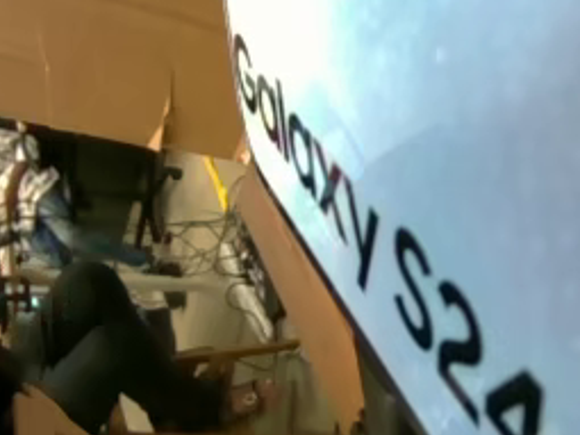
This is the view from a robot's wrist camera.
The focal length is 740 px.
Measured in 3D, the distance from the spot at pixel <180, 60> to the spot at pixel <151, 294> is 8.2 ft.
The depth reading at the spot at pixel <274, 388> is 8.2 ft.
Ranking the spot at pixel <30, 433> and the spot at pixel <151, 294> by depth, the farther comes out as the spot at pixel <151, 294>.
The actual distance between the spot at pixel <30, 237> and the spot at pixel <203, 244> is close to 2.6 ft.
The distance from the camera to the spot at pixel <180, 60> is 2.7 ft.
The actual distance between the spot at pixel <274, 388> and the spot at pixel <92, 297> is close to 2.2 ft.
